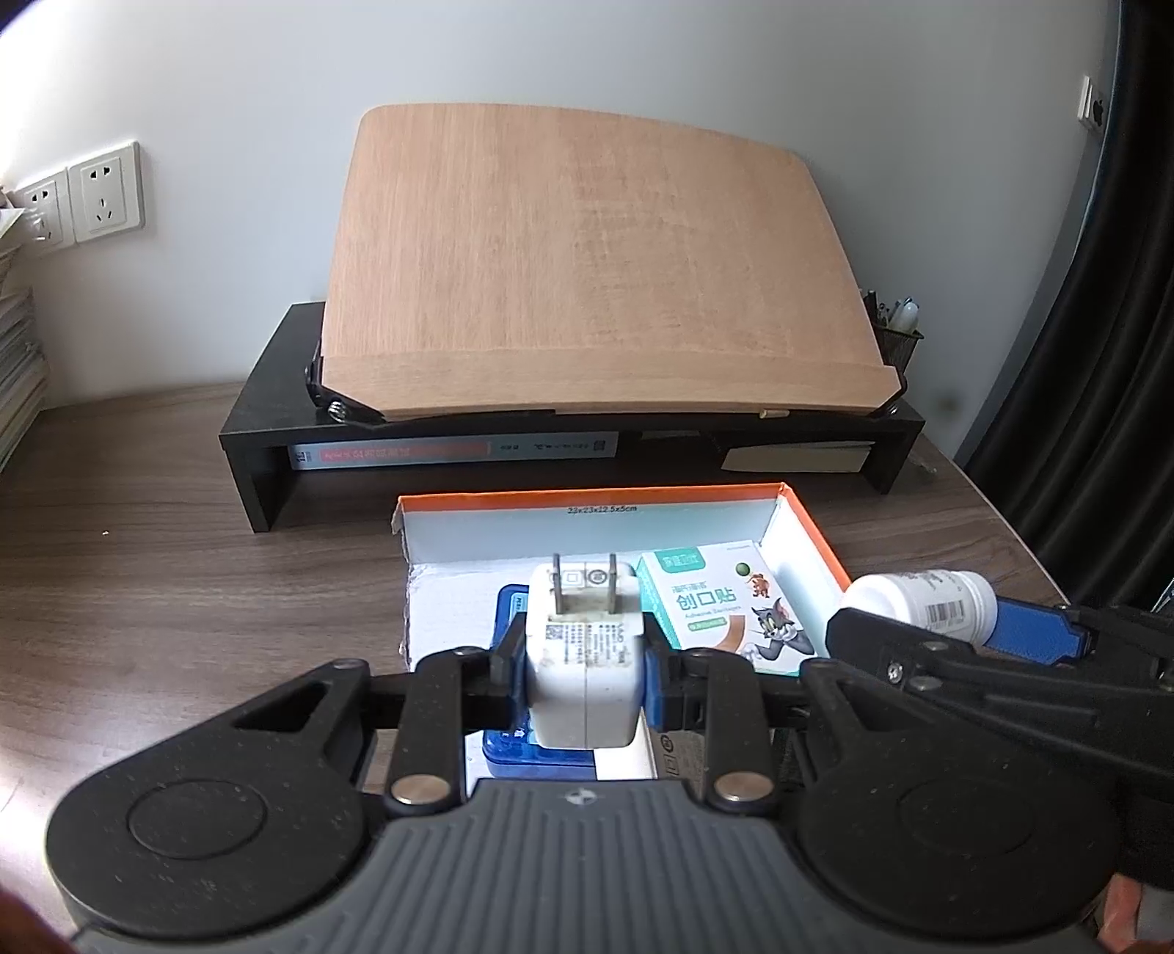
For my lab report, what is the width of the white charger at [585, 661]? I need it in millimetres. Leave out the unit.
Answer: 25
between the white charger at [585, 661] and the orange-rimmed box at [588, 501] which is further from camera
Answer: orange-rimmed box
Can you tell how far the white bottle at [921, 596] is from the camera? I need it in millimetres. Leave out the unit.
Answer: 132
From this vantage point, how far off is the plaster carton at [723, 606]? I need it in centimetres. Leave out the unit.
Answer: 25.8
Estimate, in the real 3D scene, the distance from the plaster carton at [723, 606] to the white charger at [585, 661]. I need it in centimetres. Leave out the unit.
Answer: 16.1
